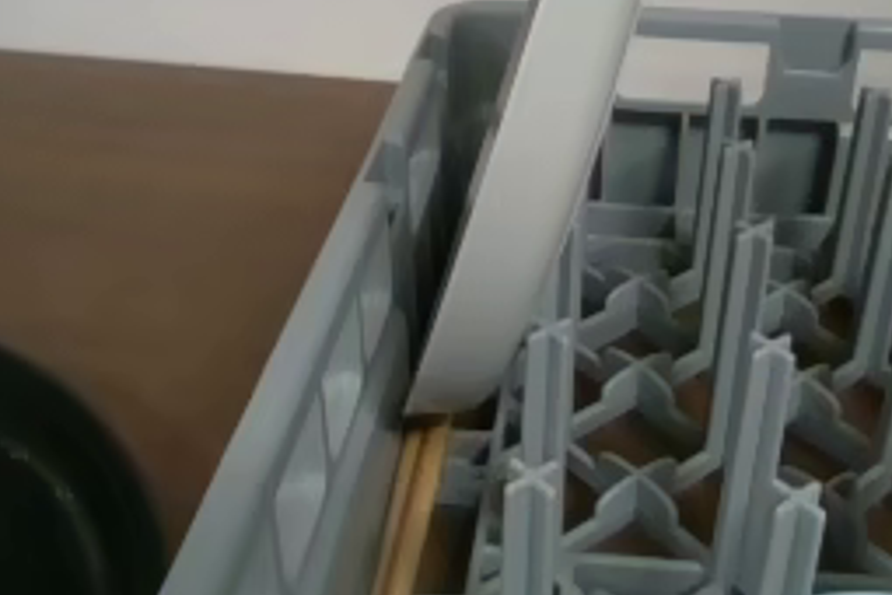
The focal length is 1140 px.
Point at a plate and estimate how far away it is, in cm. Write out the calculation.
Location: (550, 82)
Edge pixels: (502, 94), (602, 125)
Span in the image = sqrt((602 - 502)^2 + (125 - 94)^2) = 105 px
Physical span ≈ 2.4 cm
Distance = focal length * physical span / span in the image = 1140 * 2.4 / 105 = 26.1 cm
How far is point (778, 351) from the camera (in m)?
0.269
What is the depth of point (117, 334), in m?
0.436
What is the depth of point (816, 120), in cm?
46.7
